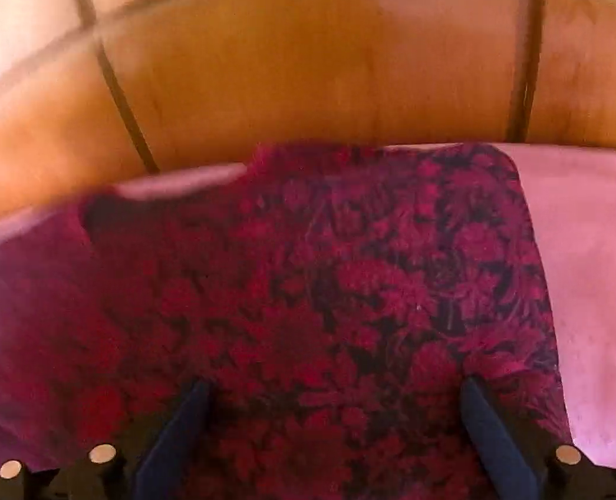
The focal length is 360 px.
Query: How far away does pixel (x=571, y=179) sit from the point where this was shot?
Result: 21.9 cm
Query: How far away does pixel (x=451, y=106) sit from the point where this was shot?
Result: 30.5 cm
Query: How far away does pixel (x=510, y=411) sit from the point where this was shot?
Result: 8.3 cm
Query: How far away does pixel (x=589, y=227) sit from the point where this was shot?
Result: 18.2 cm
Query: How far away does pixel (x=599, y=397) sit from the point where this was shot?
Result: 10.4 cm
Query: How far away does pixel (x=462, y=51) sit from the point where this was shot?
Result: 26.4 cm
